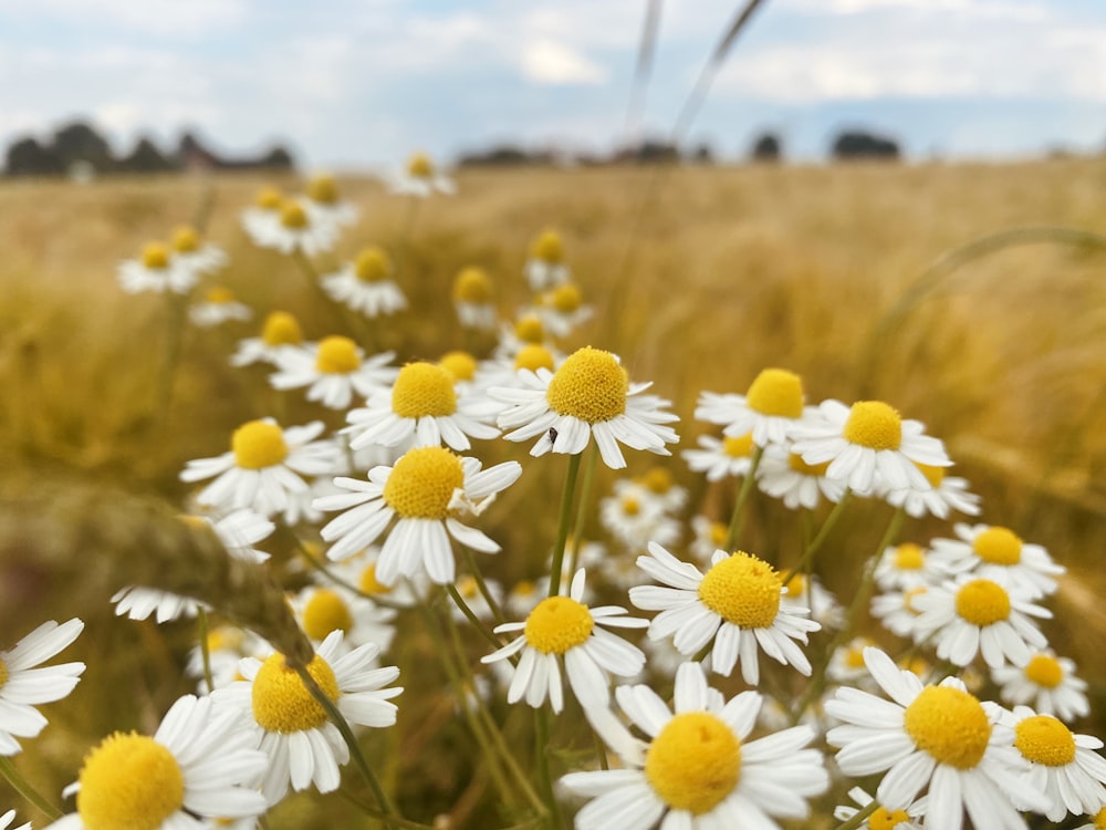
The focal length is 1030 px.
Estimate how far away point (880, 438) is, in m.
0.14
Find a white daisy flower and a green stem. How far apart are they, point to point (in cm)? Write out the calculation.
White daisy flower: at (415, 511), depth: about 10.9 cm
Green stem: at (563, 524), depth: about 10.6 cm
Offset across the image: about 1.6 cm
Depth offset = 10.9 - 10.6 = 0.3 cm
Distance = sqrt(offset across the image^2 + depth offset^2) = sqrt(1.6^2 + 0.3^2) = 1.6 cm
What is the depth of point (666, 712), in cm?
9.5
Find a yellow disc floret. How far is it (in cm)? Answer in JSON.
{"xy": [694, 761], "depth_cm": 8.8}
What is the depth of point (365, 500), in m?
0.12
